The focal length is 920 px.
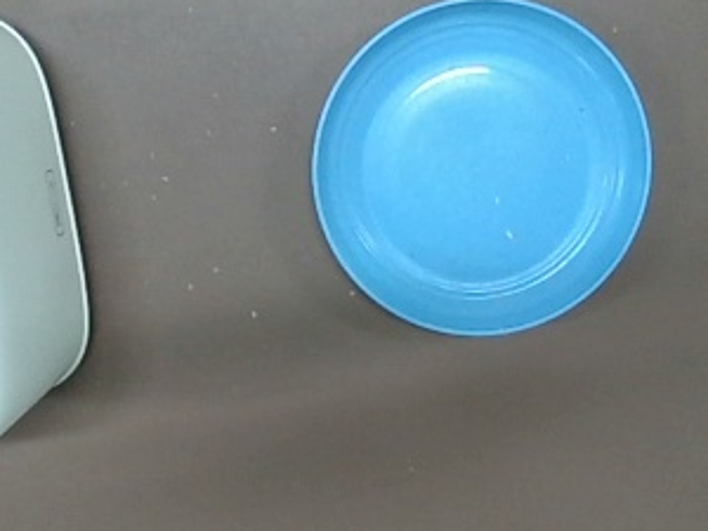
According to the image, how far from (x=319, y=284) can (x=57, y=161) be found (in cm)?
17.3

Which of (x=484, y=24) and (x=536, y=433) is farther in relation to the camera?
(x=536, y=433)

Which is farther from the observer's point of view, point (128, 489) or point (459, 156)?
point (128, 489)

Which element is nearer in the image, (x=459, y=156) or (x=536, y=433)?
(x=459, y=156)

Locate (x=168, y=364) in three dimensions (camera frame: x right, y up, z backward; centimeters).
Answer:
(-11.7, -6.3, -57.8)

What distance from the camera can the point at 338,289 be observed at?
0.572 meters

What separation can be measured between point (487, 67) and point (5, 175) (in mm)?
277

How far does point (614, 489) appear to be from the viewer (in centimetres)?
59.9

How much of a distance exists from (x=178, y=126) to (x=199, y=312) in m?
0.116

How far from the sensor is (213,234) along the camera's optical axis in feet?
1.849

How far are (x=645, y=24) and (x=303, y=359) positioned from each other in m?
0.292

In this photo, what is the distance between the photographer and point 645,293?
0.576m

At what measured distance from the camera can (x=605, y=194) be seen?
55.2 cm

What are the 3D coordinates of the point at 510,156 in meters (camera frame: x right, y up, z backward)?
(0.094, 0.066, -0.552)

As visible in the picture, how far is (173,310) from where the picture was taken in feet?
1.875

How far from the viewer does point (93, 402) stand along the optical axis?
1.907 feet

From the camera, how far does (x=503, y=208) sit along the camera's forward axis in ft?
1.830

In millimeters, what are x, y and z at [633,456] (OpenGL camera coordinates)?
(181, -123, -595)

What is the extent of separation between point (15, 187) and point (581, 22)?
33.7cm

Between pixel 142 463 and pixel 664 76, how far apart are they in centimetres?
40.6

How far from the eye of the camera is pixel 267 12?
21.28 inches
